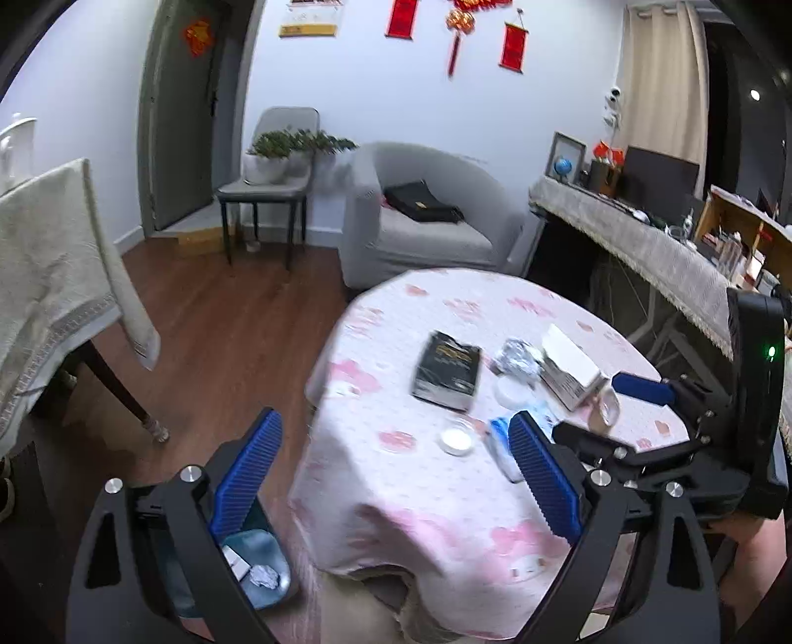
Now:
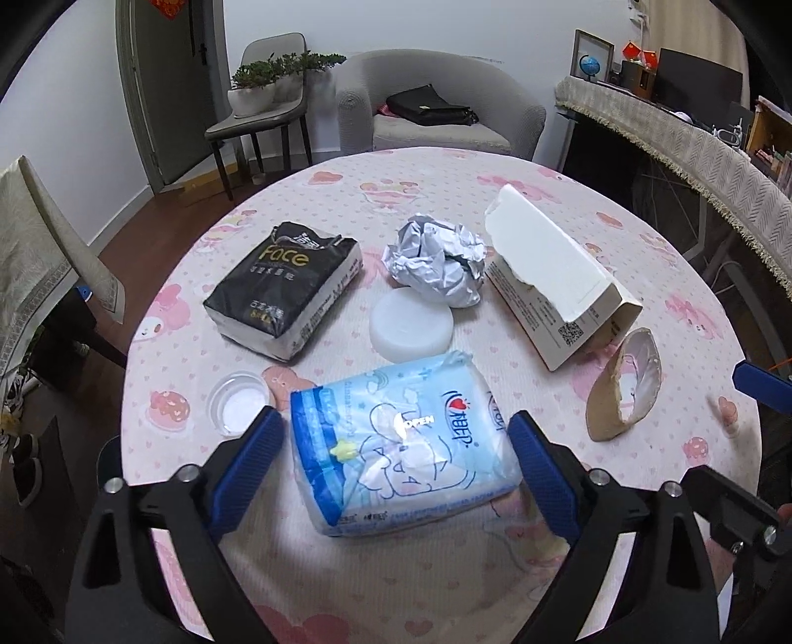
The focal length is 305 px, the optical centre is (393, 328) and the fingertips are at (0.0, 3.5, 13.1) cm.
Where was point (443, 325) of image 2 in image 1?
[528, 392]
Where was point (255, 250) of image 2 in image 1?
[430, 348]
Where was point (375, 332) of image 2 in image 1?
[503, 396]
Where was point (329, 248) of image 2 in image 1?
[473, 352]
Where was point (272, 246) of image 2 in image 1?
[441, 346]
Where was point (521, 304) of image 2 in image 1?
[552, 380]
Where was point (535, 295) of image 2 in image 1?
[562, 376]
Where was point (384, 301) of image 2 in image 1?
[501, 381]
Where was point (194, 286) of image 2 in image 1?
[368, 363]
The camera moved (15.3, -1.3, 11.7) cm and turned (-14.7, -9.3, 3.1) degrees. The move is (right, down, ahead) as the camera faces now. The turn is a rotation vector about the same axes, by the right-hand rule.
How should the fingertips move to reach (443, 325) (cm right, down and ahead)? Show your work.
Same point in image 1: (528, 392)
Lens distortion: too large to triangulate
Estimated depth ≈ 13.6 cm
Right of the camera = (x − centre x) × depth ÷ focal length = (443 − 393) × 13.6 ÷ 305 = 2.2 cm
Down from the camera = (y − centre y) × depth ÷ focal length = (325 − 328) × 13.6 ÷ 305 = -0.1 cm
From the fingertips = (right, down, depth) − fingertips = (2.2, -0.1, 13.6) − (0.0, 3.5, 13.1) = (2.2, -3.6, 0.5) cm
Between the fingers? no
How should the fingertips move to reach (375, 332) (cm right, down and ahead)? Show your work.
Same point in image 1: (503, 396)
Lens distortion: too large to triangulate
Estimated depth ≈ 13.6 cm
Right of the camera = (x − centre x) × depth ÷ focal length = (375 − 393) × 13.6 ÷ 305 = -0.8 cm
Down from the camera = (y − centre y) × depth ÷ focal length = (332 − 328) × 13.6 ÷ 305 = 0.2 cm
From the fingertips = (right, down, depth) − fingertips = (-0.8, 0.2, 13.6) − (0.0, 3.5, 13.1) = (-0.8, -3.3, 0.5) cm
Between the fingers? no
